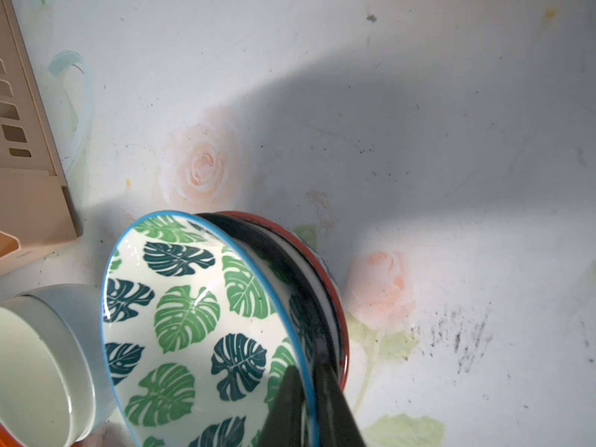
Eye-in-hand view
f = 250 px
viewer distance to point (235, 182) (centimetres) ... 19.3
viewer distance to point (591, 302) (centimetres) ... 12.1
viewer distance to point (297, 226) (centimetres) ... 17.7
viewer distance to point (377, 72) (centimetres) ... 14.8
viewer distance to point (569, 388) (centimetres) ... 12.8
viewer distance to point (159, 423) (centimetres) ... 12.8
